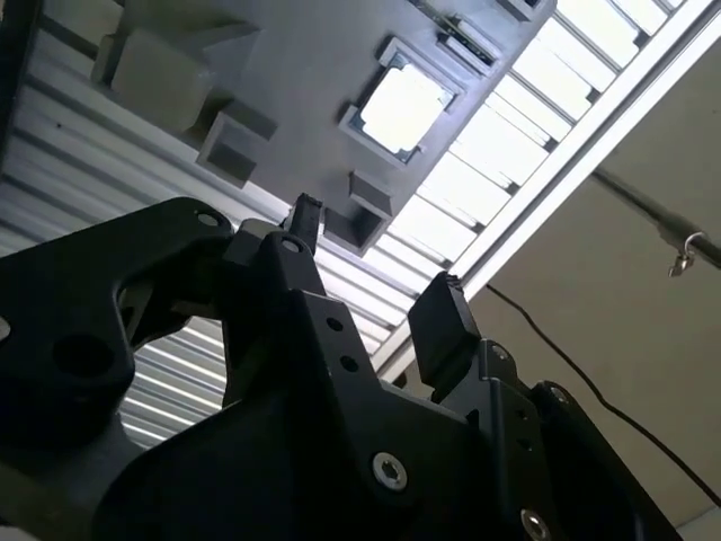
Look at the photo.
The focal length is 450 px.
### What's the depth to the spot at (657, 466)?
1.908 m

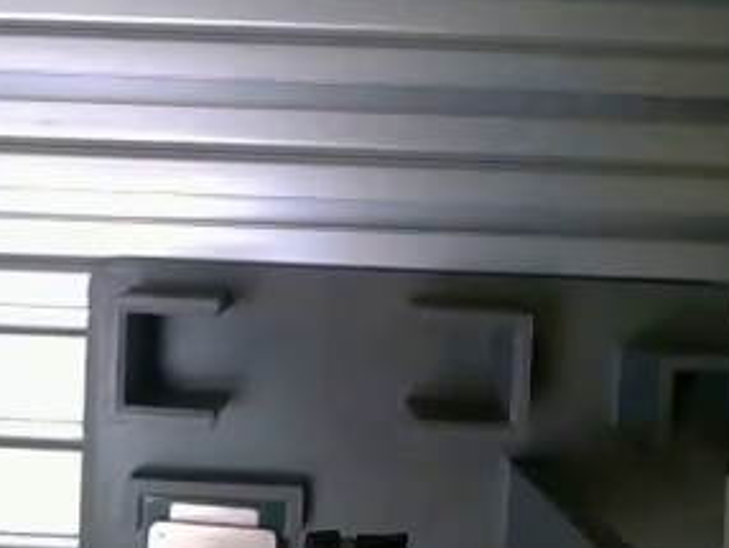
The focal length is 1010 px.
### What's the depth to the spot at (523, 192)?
0.348 m

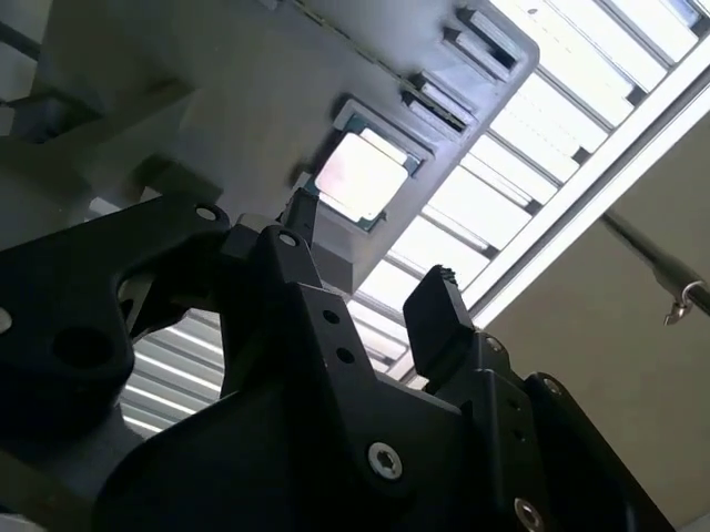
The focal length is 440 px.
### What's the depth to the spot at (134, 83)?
0.232 m

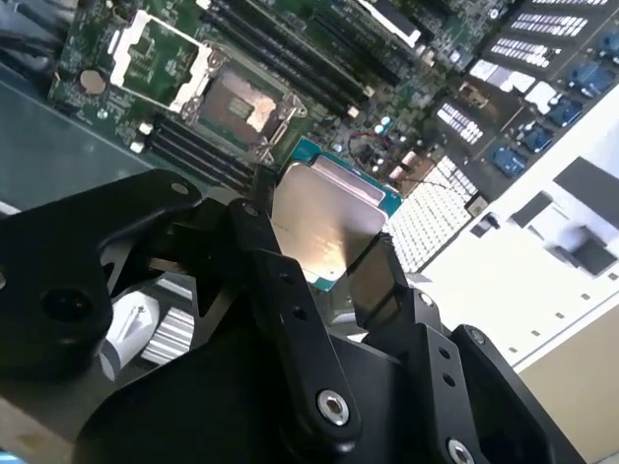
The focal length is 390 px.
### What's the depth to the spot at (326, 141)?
0.361 m

